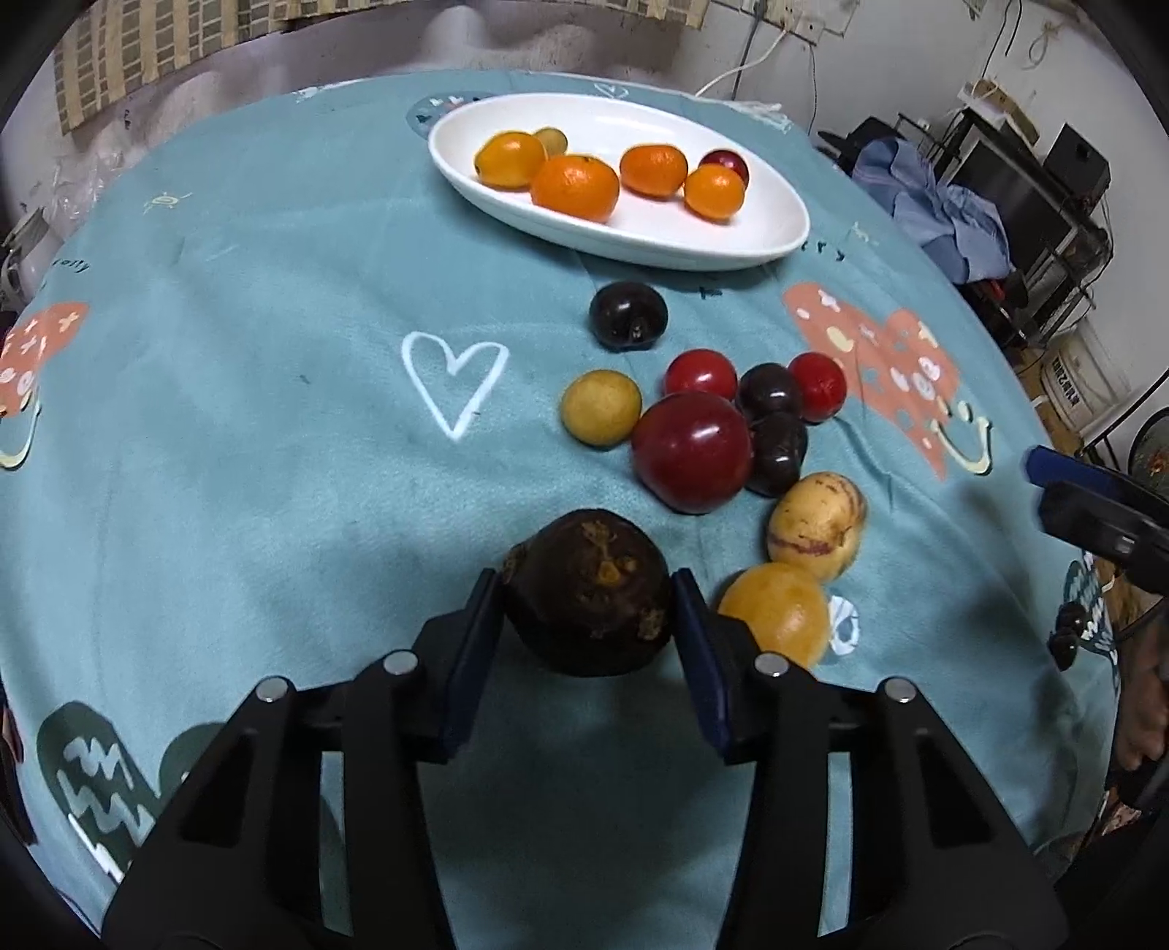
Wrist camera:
i wonder if the red fruit @ 692,443 is wider than 60 millimetres
Write 1 for yes and 0 for no.
Answer:
0
I'd like to know the distance between the white oval plate @ 594,130 and the red fruit @ 692,443.
Answer:
About 309 millimetres
Let me know whether the dark brown wrinkled fruit @ 586,585 exceeds 17 millimetres in width. Write 1 for yes and 0 for no.
Answer:
1
What distance is the white oval plate from the camera at?
Answer:
About 292 millimetres
Camera-wise, the red fruit @ 692,443 or the dark brown wrinkled fruit @ 586,585, which is closer?
Answer:
The dark brown wrinkled fruit
